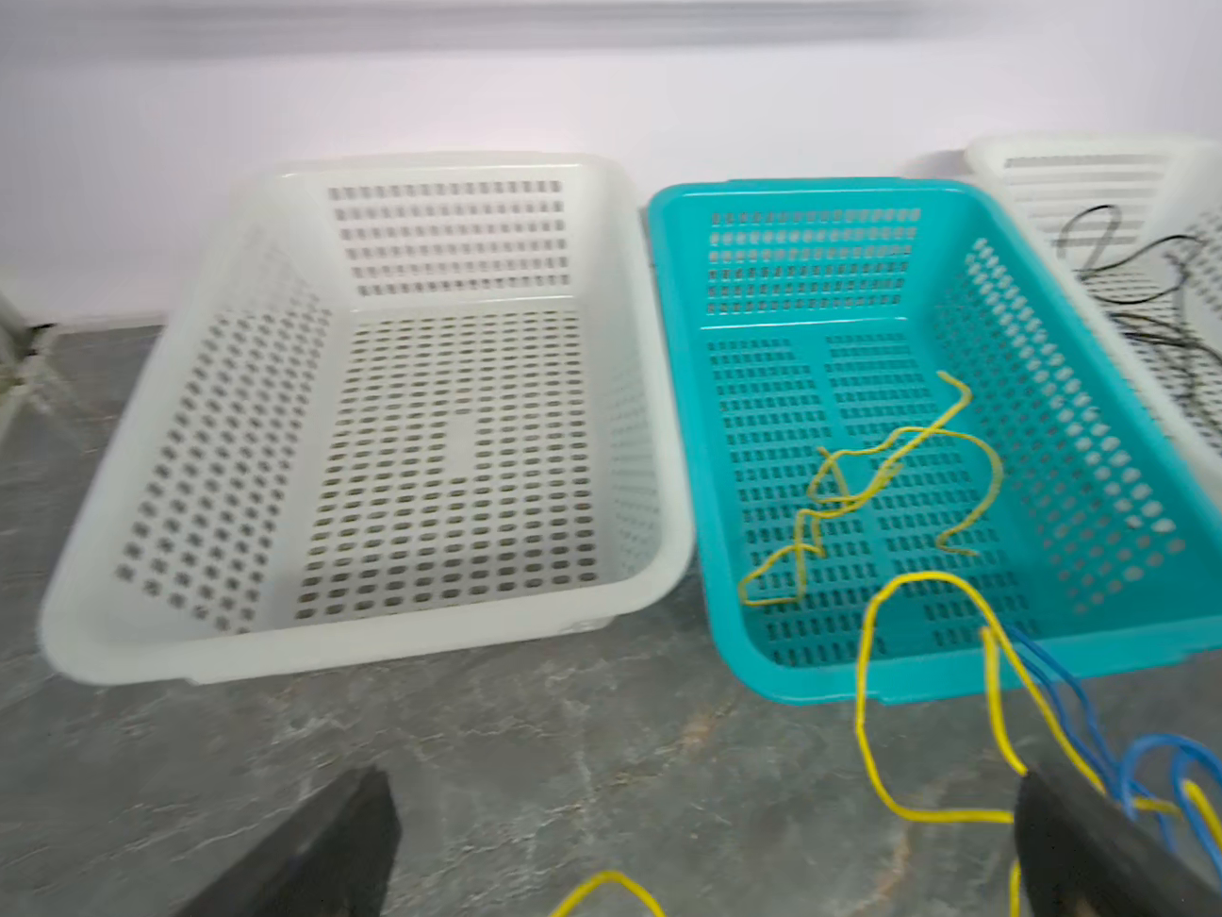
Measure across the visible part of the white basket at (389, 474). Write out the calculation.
True size ≈ 26.9 cm
Edge pixels: (112, 445), (666, 367)
Apparent size = √((666 - 112)² + (445 - 367)²) = 559 px
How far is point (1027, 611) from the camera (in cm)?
39.4
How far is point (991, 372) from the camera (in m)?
0.459
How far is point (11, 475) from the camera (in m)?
0.409
